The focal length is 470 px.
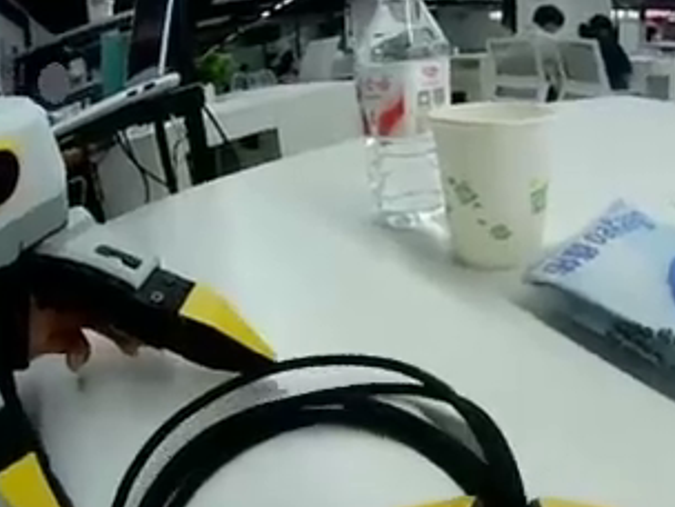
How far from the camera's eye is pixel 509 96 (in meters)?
3.15

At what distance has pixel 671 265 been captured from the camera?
0.18 metres

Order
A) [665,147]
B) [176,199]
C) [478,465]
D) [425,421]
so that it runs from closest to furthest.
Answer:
1. [478,465]
2. [425,421]
3. [665,147]
4. [176,199]

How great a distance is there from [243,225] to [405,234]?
15.4cm

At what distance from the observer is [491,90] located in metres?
3.33

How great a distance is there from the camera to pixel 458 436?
0.474 feet

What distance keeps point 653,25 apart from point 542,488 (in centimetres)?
388.2

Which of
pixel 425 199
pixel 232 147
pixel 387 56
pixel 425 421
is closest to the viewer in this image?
pixel 425 421

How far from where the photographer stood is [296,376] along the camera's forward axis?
197 millimetres

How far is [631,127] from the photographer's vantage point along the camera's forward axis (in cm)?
54.3

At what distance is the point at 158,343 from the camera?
0.20m

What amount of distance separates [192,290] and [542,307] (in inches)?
6.25

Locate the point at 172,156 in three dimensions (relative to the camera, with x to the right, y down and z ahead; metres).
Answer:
(-0.631, -0.351, 1.655)

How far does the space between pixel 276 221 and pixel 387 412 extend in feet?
0.84

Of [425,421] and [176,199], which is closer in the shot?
[425,421]

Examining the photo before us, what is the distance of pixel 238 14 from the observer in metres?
5.40

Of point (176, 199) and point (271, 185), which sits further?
point (176, 199)

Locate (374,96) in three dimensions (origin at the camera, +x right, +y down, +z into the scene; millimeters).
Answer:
(19, -98, 288)

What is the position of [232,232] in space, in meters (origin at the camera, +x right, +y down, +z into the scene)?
(-0.090, -0.018, 0.391)

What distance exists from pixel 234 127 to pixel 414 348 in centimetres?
180.9

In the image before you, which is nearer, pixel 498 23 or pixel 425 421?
pixel 425 421

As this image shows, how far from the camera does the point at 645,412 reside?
130mm

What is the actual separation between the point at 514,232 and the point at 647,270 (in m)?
0.07
